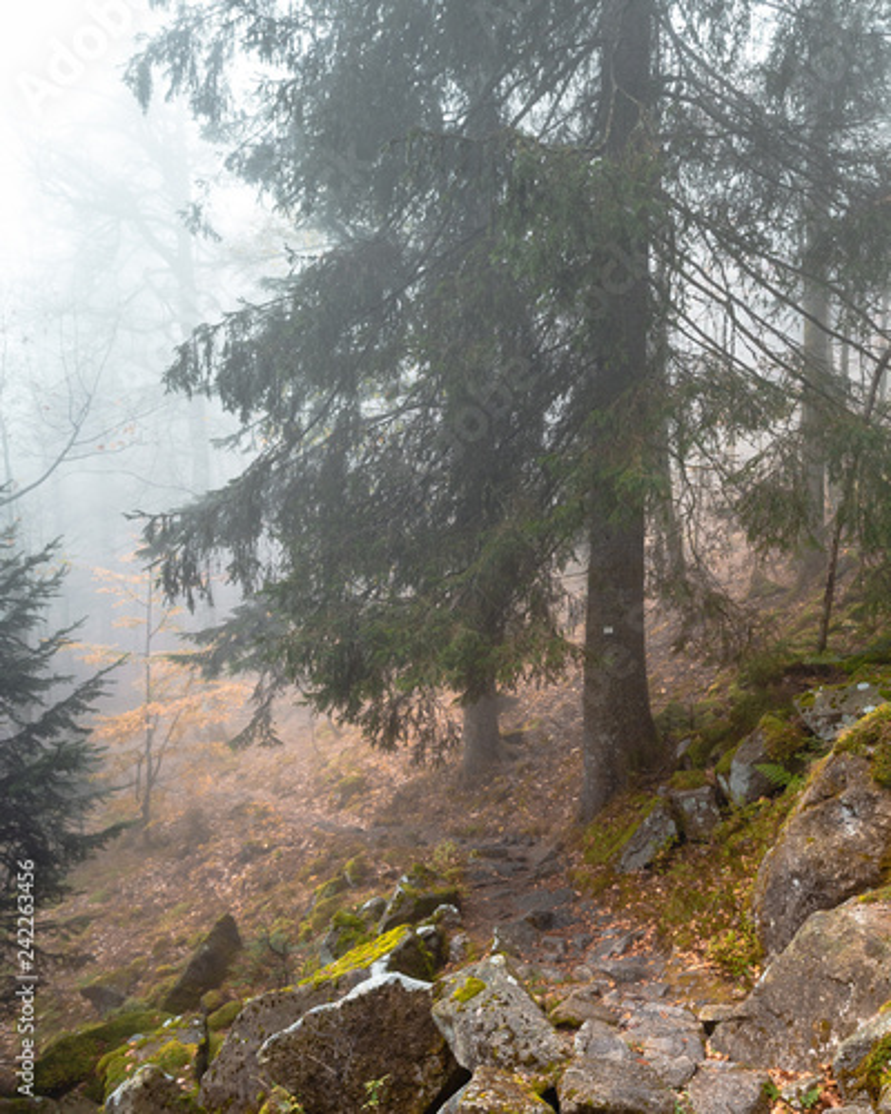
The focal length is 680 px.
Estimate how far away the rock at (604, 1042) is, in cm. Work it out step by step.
Edge pixels: (574, 1049), (635, 1055)
Physical size ≈ 31.9 cm
Apparent size = √((635 - 574)² + (1055 - 1049)²) = 61 px
Depth = focal length × physical size / apparent size = 680 × 31.9 / 61 = 355.6 cm
